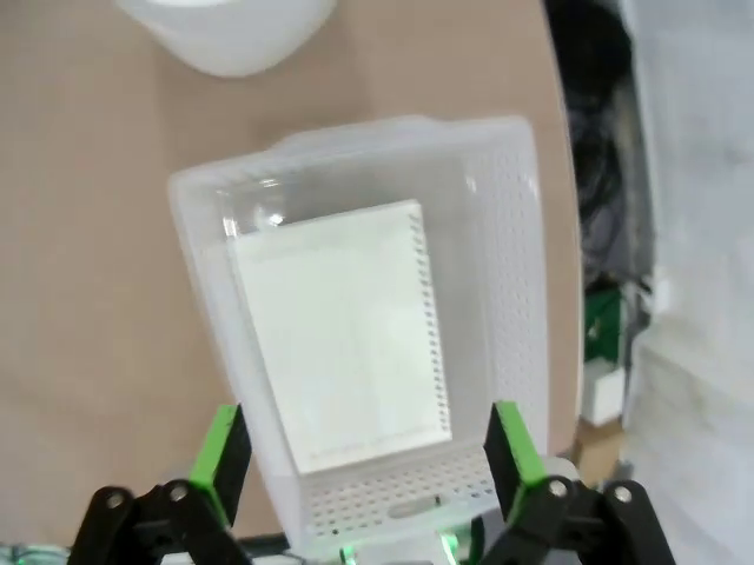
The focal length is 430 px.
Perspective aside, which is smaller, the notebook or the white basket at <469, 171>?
notebook

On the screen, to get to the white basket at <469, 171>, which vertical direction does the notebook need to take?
up

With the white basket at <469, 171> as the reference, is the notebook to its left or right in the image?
left

